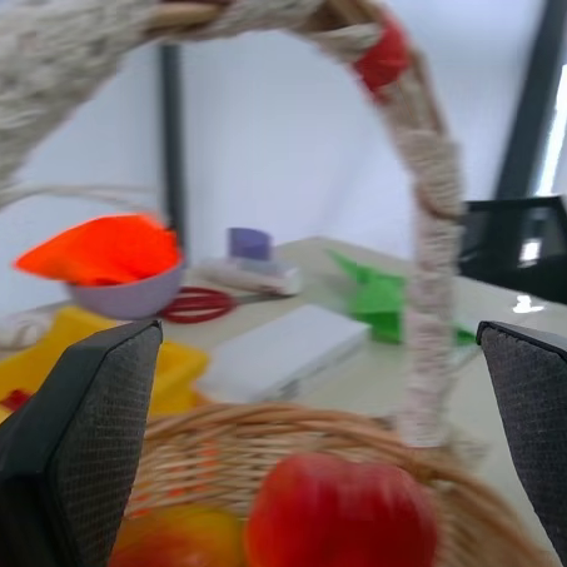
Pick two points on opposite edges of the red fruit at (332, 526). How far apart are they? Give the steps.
Physical size ≈ 6.5 cm
Edge pixels: (247, 526), (436, 526)
Size in pixels = 436 − 247 = 189 px
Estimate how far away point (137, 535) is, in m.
0.200
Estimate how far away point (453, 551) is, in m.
0.190
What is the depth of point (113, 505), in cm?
7.5
